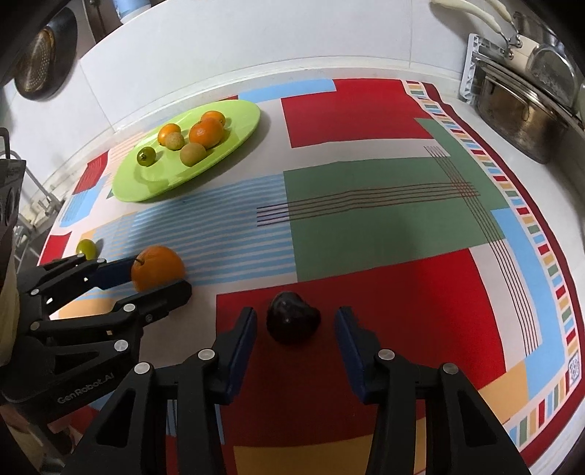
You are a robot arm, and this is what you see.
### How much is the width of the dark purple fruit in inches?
1.1 in

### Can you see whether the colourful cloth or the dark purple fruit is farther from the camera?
the colourful cloth

